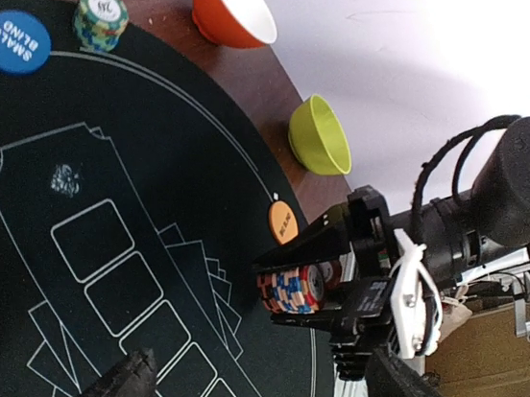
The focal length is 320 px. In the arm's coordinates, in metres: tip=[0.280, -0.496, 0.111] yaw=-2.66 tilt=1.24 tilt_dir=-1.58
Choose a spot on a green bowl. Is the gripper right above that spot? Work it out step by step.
Green bowl: at (317, 135)
Where the gripper would land: (110, 359)
Error right in the picture ≈ 0.169 m
Error up in the picture ≈ 0.254 m
Picture right, in the arm's axes = (cos(yaw), sin(yaw)) = (cos(-2.66), sin(-2.66)) = (-0.886, -0.463)
Picture up, in the arm's axes = (-sin(yaw), cos(yaw)) = (0.463, -0.886)
Move = error right × picture right + error up × picture up = 0.169 × (-0.886, -0.463) + 0.254 × (0.463, -0.886) = (-0.032, -0.303) m
Target = tip + move = (0.280, -0.496) + (-0.032, -0.303) = (0.248, -0.799) m
Length of the move = √((-0.032)² + (-0.303)²) = 0.305 m
Lined up (within 0.02 m)? 0.305 ≥ 0.02, so no
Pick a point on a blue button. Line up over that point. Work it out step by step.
Blue button: at (15, 41)
Where the gripper would land: (110, 359)
Error right in the picture ≈ -0.121 m
Error up in the picture ≈ 0.148 m
Picture right, in the arm's axes = (cos(yaw), sin(yaw)) = (cos(-2.66), sin(-2.66)) = (-0.886, -0.463)
Picture up, in the arm's axes = (-sin(yaw), cos(yaw)) = (0.463, -0.886)
Move = error right × picture right + error up × picture up = -0.121 × (-0.886, -0.463) + 0.148 × (0.463, -0.886) = (0.176, -0.075) m
Target = tip + move = (0.280, -0.496) + (0.176, -0.075) = (0.456, -0.571) m
Length of the move = √(0.176² + (-0.075)²) = 0.191 m
Lined up to begin with (within 0.02 m)? 0.191 ≥ 0.02, so no
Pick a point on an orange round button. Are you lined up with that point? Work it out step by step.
Orange round button: at (282, 221)
Where the gripper would land: (110, 359)
Error right in the picture ≈ 0.160 m
Error up in the picture ≈ 0.152 m
Picture right, in the arm's axes = (cos(yaw), sin(yaw)) = (cos(-2.66), sin(-2.66)) = (-0.886, -0.463)
Picture up, in the arm's axes = (-sin(yaw), cos(yaw)) = (0.463, -0.886)
Move = error right × picture right + error up × picture up = 0.160 × (-0.886, -0.463) + 0.152 × (0.463, -0.886) = (-0.071, -0.209) m
Target = tip + move = (0.280, -0.496) + (-0.071, -0.209) = (0.209, -0.705) m
Length of the move = √((-0.071)² + (-0.209)²) = 0.221 m
Lined up (within 0.02 m)? 0.221 ≥ 0.02, so no
